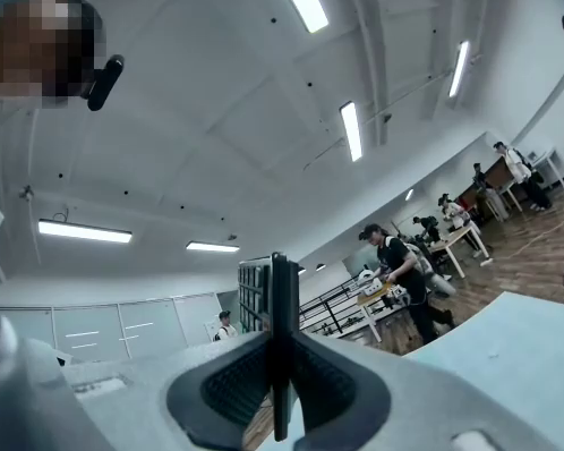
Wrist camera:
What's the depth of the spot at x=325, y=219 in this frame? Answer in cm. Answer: 397.2 centimetres
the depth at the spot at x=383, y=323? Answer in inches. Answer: 103.4 inches
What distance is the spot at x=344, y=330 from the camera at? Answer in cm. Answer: 330.2 centimetres
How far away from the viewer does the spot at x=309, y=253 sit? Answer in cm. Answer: 398.7 centimetres
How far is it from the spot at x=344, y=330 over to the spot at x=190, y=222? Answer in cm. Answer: 408.6 centimetres
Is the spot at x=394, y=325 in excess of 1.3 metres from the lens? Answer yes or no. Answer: yes
